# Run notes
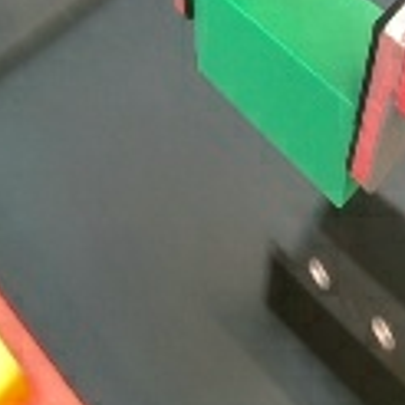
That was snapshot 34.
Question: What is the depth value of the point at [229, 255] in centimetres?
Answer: 36.9

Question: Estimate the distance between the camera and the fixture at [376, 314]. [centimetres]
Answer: 33.7

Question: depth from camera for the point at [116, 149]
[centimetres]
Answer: 41.4

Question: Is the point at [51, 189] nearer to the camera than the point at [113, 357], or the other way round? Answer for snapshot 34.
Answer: point at [113, 357]

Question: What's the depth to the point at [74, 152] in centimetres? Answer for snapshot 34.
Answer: 41.4

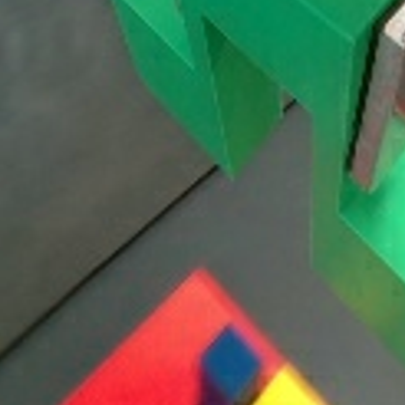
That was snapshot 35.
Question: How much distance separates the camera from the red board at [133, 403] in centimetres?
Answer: 36.4

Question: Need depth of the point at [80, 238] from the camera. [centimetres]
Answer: 47.4

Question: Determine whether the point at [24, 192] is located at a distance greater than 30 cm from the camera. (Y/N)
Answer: Y

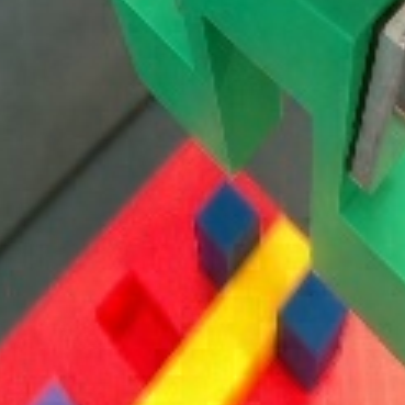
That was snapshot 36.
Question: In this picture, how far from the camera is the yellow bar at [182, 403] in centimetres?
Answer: 30.5

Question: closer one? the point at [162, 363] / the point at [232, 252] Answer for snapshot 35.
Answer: point at [162, 363]

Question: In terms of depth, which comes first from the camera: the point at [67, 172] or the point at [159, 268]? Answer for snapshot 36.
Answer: point at [159, 268]

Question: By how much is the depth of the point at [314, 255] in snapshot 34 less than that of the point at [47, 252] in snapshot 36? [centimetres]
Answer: 9.1

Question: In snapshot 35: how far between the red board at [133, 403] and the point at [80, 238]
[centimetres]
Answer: 14.9

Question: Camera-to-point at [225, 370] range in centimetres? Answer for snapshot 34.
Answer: 33.2

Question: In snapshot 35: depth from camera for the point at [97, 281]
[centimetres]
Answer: 48.3

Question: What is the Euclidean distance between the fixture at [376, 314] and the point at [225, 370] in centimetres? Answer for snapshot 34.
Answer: 10.4

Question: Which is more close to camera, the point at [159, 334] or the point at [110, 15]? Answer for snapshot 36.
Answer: point at [159, 334]

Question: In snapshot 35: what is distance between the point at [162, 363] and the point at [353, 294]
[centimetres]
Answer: 23.0

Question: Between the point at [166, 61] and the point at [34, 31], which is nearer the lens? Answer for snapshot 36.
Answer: point at [166, 61]

